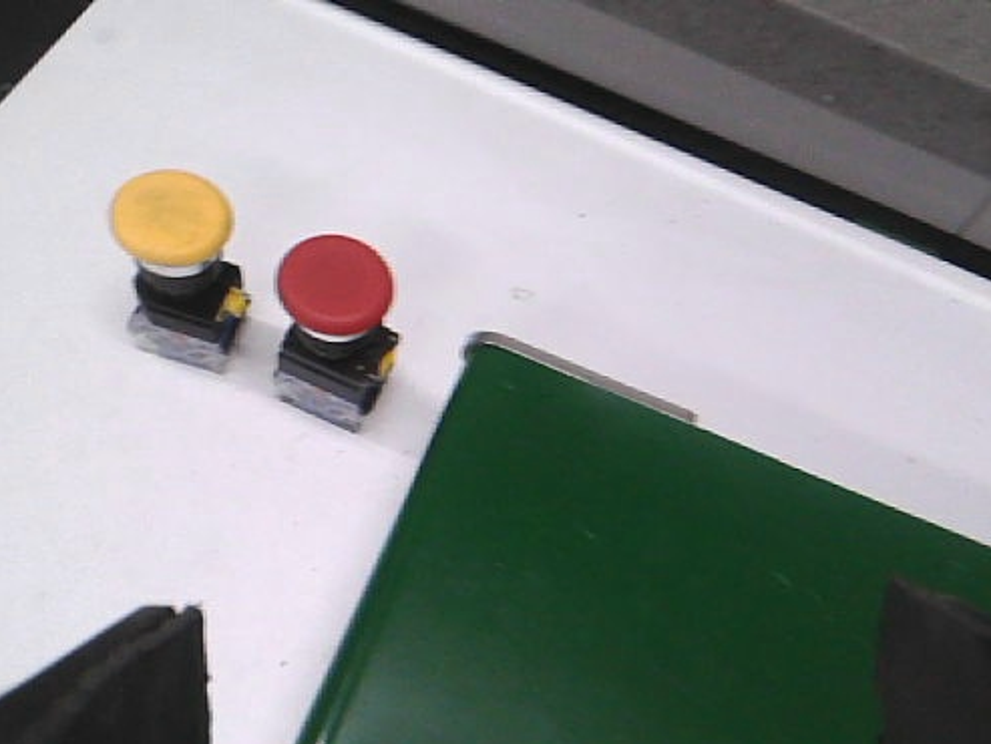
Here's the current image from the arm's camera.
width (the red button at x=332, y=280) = 38 millimetres
